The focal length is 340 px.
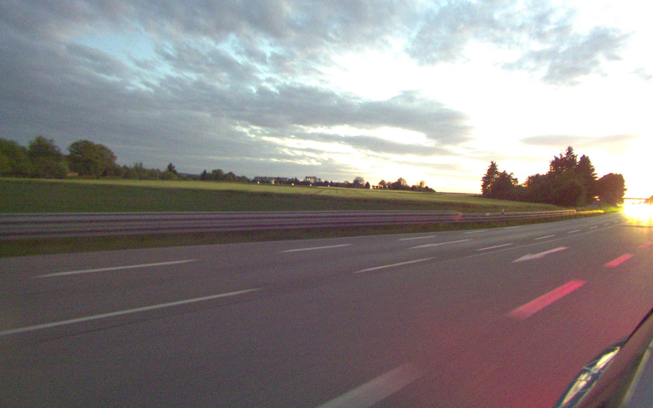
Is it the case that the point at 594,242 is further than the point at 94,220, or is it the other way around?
the point at 594,242

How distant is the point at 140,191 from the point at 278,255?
37.0m

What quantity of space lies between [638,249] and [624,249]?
1.42 feet

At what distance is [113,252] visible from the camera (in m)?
10.3

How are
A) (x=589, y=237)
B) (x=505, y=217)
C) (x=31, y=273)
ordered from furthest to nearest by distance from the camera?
(x=505, y=217)
(x=589, y=237)
(x=31, y=273)

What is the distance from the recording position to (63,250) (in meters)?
10.5

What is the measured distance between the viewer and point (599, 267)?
323 inches

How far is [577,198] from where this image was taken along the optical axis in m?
80.1

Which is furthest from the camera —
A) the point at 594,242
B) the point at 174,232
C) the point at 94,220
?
the point at 594,242

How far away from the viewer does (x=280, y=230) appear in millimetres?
16958

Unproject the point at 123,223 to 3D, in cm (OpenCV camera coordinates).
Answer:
(-696, 66, 1154)

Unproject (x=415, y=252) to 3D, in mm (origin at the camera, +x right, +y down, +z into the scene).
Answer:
(2758, 1461, 10619)

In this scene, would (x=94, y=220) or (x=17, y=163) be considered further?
(x=17, y=163)

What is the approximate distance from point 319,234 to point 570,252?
1010 cm

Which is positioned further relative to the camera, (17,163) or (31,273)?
(17,163)

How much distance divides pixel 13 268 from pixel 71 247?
3.67m

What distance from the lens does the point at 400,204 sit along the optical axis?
119ft

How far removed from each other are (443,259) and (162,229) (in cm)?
968

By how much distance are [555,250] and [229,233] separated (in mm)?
12875

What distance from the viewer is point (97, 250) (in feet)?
36.2

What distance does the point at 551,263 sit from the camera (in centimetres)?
874

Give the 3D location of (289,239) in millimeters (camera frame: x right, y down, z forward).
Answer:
(-1645, 1501, 15023)

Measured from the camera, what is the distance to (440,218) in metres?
21.0
